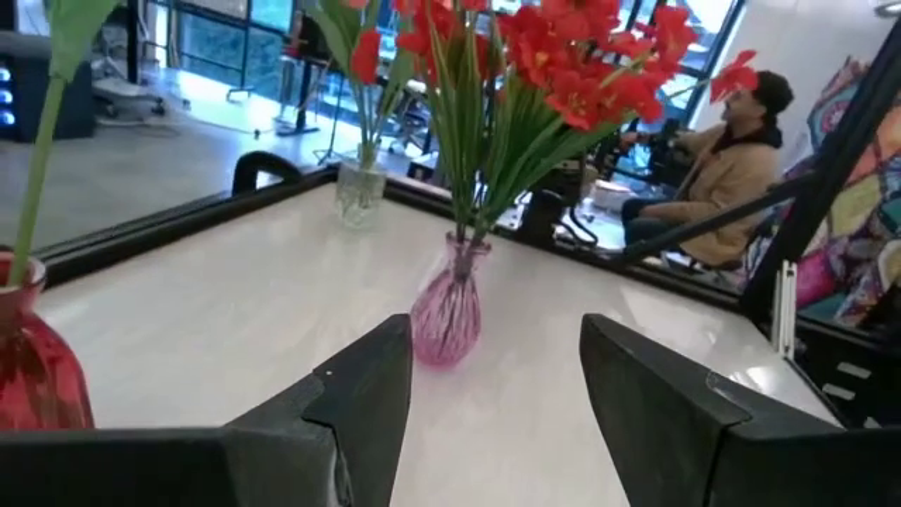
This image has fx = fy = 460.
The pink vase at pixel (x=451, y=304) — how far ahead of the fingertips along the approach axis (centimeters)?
Projected onto the approach axis, the distance from the fingertips to the pink vase at pixel (x=451, y=304) comes to 23.2 cm.
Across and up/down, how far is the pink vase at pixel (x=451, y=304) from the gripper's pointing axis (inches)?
Aligning the claw with the pink vase at pixel (x=451, y=304) in the end effector's frame takes 0.6 in left and 4.1 in down.
